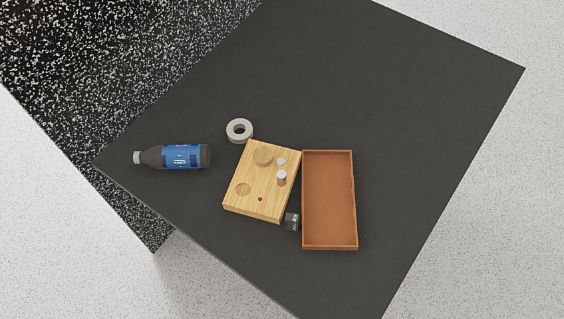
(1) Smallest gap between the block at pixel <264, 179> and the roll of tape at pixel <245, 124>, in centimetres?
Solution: 1cm
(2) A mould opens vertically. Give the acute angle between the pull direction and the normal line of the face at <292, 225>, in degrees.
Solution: 90°
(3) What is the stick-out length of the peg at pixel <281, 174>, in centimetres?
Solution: 4cm
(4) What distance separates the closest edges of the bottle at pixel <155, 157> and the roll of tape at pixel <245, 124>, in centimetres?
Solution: 6cm
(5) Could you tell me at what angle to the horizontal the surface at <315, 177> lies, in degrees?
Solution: 0°
